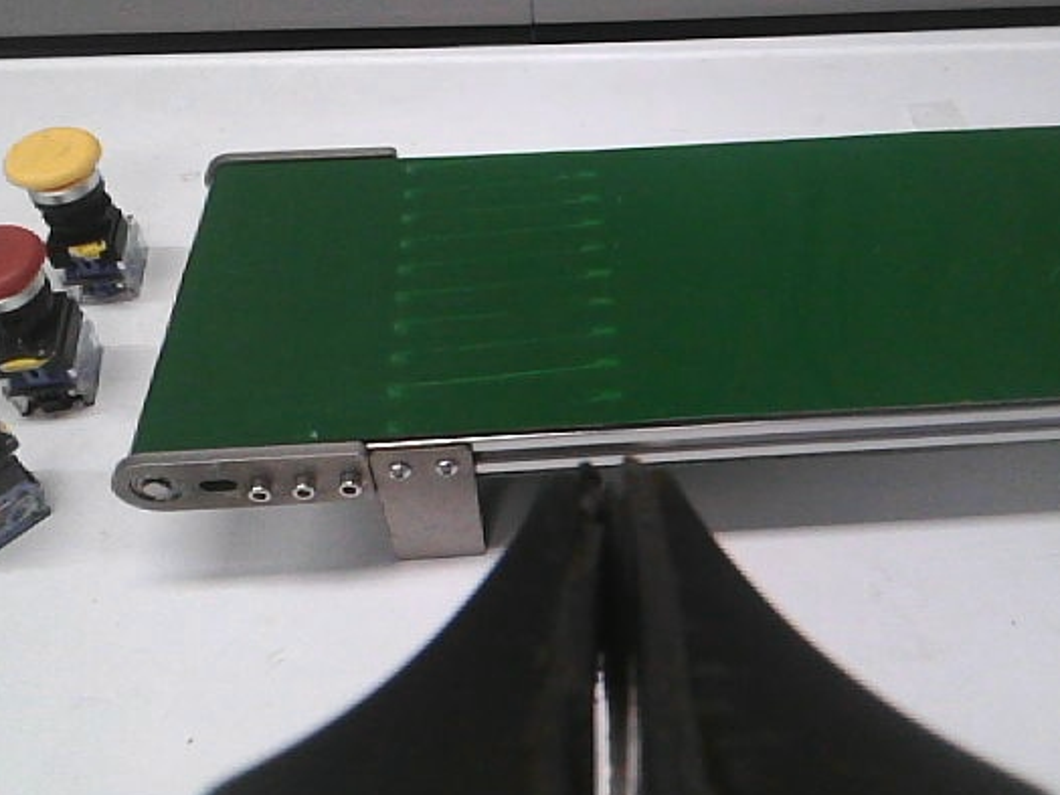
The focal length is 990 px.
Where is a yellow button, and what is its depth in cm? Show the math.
Location: (49, 160)
Edges: (5, 159), (98, 159)
Apparent size = 98 - 5 = 93 px
Real size ~ 3.7 cm
Distance = focal length * real size / apparent size = 990 * 3.7 / 93 = 39.4 cm
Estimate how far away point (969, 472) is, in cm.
40.1
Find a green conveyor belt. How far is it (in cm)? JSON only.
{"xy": [486, 294], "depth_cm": 37.0}
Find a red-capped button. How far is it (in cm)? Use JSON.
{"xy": [1, 257], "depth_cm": 37.2}
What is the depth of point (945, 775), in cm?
6.0
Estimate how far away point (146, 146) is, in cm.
53.4
